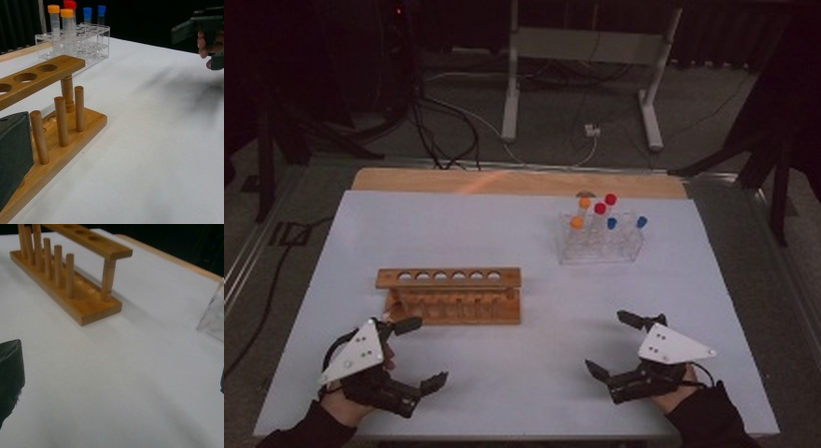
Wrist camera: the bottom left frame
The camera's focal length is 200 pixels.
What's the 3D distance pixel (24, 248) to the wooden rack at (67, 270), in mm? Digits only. 144
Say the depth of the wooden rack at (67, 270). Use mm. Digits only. 244
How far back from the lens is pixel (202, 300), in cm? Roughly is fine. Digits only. 35
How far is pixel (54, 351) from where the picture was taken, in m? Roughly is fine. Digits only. 0.21
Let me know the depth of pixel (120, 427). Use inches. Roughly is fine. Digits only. 6
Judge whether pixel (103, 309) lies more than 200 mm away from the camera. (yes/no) yes
